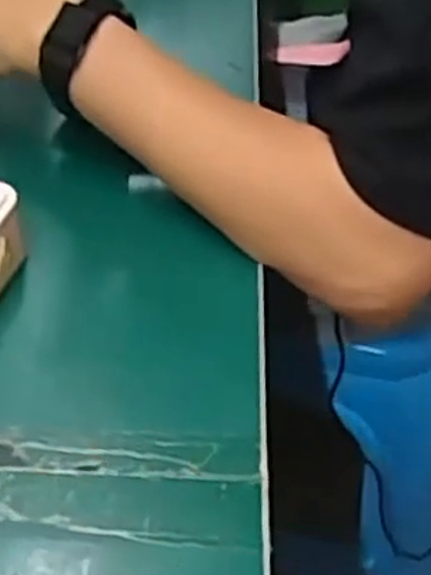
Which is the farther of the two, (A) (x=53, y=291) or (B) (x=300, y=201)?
(A) (x=53, y=291)

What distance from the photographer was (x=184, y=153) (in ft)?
1.648

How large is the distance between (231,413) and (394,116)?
0.721 ft

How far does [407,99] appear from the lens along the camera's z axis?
1.469ft

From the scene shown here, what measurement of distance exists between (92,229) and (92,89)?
8.9 centimetres

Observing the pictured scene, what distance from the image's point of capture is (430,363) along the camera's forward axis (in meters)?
0.854

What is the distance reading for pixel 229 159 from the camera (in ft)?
1.614

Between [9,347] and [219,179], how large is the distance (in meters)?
0.168

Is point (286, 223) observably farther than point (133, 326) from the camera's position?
No

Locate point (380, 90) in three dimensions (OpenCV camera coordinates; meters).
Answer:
(0.081, -0.097, 0.454)

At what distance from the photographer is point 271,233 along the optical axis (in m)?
0.492

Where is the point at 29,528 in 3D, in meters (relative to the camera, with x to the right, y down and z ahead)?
(-0.081, 0.105, 0.384)

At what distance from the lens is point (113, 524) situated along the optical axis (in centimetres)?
38.9

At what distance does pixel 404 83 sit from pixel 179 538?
24.2 centimetres

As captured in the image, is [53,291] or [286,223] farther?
[53,291]

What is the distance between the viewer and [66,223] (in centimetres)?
55.9

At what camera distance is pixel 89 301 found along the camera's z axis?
0.564m

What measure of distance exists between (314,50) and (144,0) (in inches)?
6.49

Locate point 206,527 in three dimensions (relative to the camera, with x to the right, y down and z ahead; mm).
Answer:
(-4, 105, 390)

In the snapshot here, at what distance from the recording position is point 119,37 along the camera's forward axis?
0.516 m

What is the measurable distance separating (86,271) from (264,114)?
15.1cm
